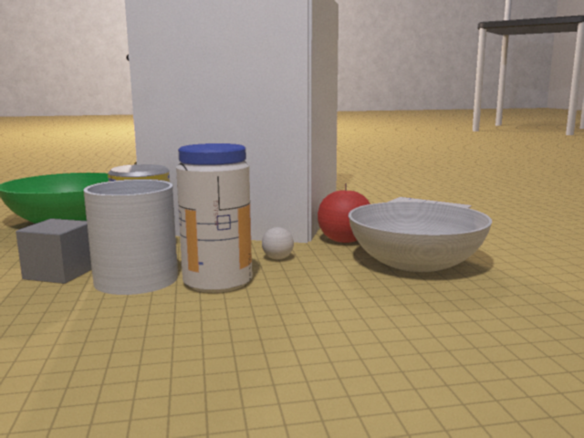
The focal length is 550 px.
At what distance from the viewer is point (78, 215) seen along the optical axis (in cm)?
81.6

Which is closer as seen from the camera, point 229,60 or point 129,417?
point 129,417

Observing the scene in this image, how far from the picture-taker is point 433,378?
404 millimetres

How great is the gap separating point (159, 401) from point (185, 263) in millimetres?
212

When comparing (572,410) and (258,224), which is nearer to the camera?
(572,410)

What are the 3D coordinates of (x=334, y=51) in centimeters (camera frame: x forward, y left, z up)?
(89.9, -7.0, 27.4)

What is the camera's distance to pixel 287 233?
0.67 meters

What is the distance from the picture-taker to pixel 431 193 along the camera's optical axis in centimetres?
107.2

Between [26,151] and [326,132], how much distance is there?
131.8cm

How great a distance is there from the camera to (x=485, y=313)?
0.52 metres

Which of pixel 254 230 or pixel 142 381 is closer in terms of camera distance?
pixel 142 381

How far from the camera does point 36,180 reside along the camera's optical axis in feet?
3.04

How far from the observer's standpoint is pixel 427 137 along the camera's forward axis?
85.70 inches

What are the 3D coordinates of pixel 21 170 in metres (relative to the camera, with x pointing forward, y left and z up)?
(1.407, 0.694, 0.125)

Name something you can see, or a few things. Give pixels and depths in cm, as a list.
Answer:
- bowl [419,245]: 57.8 cm
- ball [277,243]: 65.7 cm
- jar [214,216]: 54.7 cm
- mug [131,235]: 55.5 cm

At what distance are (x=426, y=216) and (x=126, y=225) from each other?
38.5 centimetres

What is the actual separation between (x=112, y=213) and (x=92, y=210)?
2.5 cm

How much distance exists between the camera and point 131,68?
2.433ft
